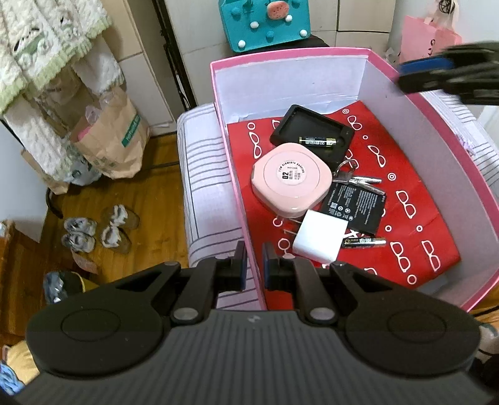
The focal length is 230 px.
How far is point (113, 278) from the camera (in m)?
0.874
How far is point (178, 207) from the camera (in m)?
1.034
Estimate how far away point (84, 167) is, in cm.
88.2
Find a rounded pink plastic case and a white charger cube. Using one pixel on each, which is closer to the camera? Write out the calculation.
Rounded pink plastic case: pixel (291, 184), depth ≈ 22.4 cm
White charger cube: pixel (319, 238), depth ≈ 19.7 cm
Comparison: 19.7 < 22.4
Answer: white charger cube
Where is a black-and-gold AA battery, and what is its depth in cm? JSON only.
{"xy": [317, 142], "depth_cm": 25.3}
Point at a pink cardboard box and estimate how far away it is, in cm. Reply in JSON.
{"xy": [293, 56], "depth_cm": 23.3}
